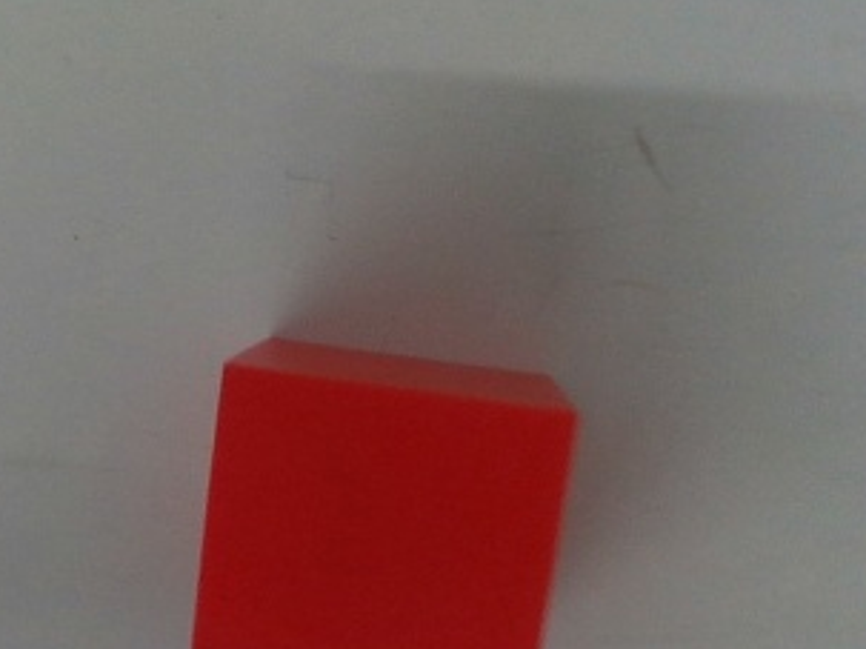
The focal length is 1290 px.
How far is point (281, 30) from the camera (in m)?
0.212
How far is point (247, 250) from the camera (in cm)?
21.8
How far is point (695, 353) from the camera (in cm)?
21.2
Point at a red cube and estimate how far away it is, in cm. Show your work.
Location: (390, 458)
Opposite edges: (207, 515), (552, 566)
Size in pixels = sqrt((552 - 207)^2 + (566 - 515)^2) = 349 px
Real size ≈ 4.7 cm
Distance = focal length * real size / size in pixels = 1290 * 4.7 / 349 = 17.4 cm
